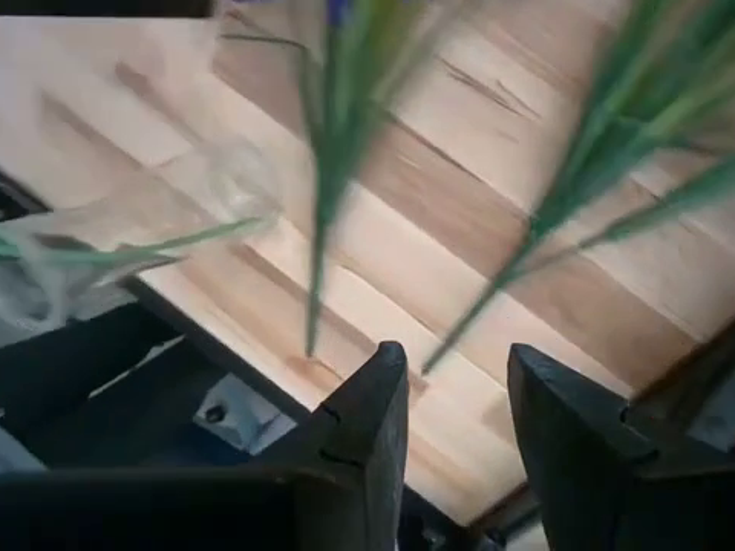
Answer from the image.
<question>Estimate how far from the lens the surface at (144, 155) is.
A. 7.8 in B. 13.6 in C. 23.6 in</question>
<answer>B</answer>
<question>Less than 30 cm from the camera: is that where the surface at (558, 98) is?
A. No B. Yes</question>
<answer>B</answer>
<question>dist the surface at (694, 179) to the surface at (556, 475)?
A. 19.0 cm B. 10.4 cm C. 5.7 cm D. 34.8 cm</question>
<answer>A</answer>
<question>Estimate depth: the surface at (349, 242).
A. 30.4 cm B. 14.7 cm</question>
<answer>A</answer>
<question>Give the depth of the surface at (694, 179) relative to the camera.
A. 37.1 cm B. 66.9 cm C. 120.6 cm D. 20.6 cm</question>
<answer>D</answer>
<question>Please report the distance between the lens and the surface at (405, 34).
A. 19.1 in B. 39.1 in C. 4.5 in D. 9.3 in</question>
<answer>D</answer>
